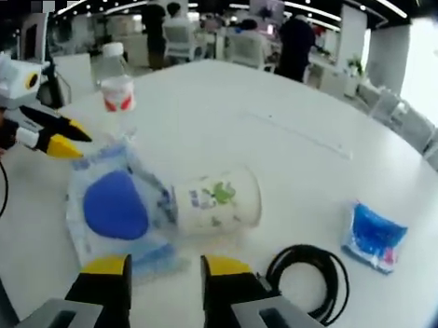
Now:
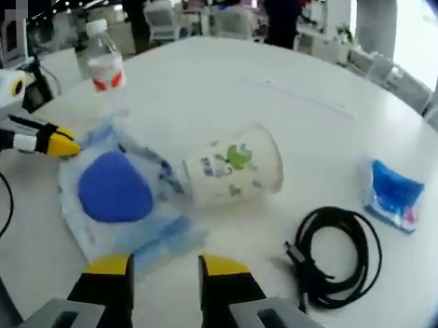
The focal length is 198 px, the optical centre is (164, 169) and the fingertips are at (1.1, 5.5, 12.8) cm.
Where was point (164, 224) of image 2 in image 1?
[153, 248]
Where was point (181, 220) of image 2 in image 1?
[167, 247]
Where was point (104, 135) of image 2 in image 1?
[116, 154]
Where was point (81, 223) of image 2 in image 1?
[81, 232]
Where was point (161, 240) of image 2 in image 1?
[148, 262]
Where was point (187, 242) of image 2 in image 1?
[170, 267]
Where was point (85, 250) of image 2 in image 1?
[81, 258]
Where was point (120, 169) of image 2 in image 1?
[125, 189]
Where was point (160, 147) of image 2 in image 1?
[163, 176]
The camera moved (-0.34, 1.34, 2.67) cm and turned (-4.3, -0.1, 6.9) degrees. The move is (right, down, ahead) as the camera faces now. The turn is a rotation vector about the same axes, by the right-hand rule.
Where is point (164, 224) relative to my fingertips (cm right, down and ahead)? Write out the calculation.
In image 1: (153, 248)
Lens distortion: small
With the camera's turn undone = (153, 248) rotated by (4.3, 0.1, -6.9) degrees = (162, 232)
Shift in y = 232 - 224 = 8 px, too small to triangulate
Estimated depth: about 17.8 cm
Right of the camera = (x - centre x) * depth / focal length = (164 - 164) * 17.8 / 198 = 0.0 cm
Down from the camera = (y - centre y) * depth / focal length = (224 - 169) * 17.8 / 198 = 4.9 cm
Offset = (right, down, depth) - fingertips = (0.0, 4.9, 17.8) - (1.1, 5.5, 12.8) = (-1.1, -0.6, 5.0) cm
If I closed now, would that point be between the fingertips? no
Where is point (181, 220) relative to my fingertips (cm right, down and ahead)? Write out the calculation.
In image 1: (167, 247)
Lens distortion: small
With the camera's turn undone = (167, 247) rotated by (4.3, 0.1, -6.9) degrees = (175, 229)
Shift in y = 229 - 220 = 9 px, too small to triangulate
Estimated depth: about 17.5 cm
Right of the camera = (x - centre x) * depth / focal length = (181 - 164) * 17.5 / 198 = 1.5 cm
Down from the camera = (y - centre y) * depth / focal length = (220 - 169) * 17.5 / 198 = 4.5 cm
Offset = (right, down, depth) - fingertips = (1.5, 4.5, 17.5) - (1.1, 5.5, 12.8) = (0.4, -1.0, 4.7) cm
If I closed now, would that point be between the fingertips? no
